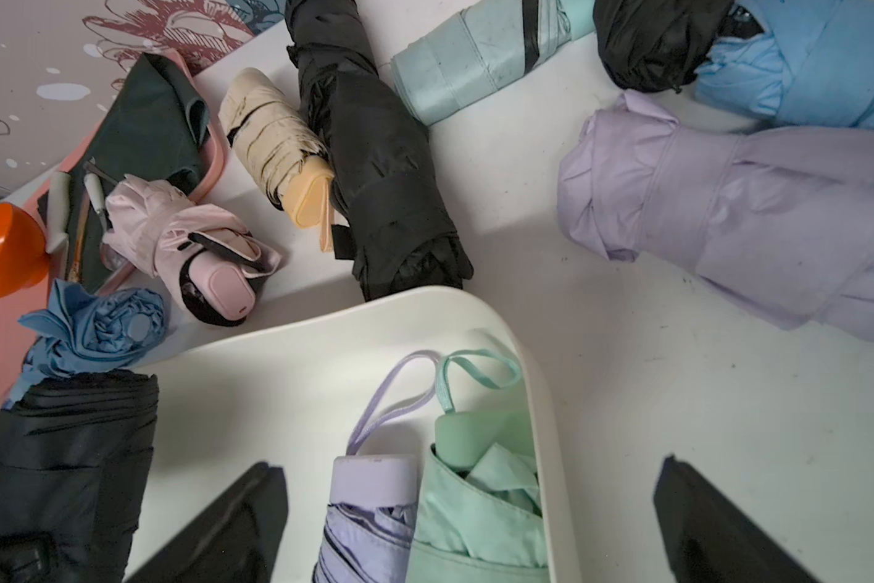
Depth of the lilac fabric umbrella located at (840, 227) from the viewer? I need it in metres.
0.162 m
The lilac fabric umbrella located at (840, 227), relative to the gripper: left side or right side?
right
0.4 m forward along the gripper axis — would that still leave it short of the black umbrella located at (404, 247)? (Y/N)
N
Give the up/down error between the gripper's forward axis and the lilac fabric umbrella located at (840, 227), measured in the wrist camera view. I need it in metres.
up 0.021 m
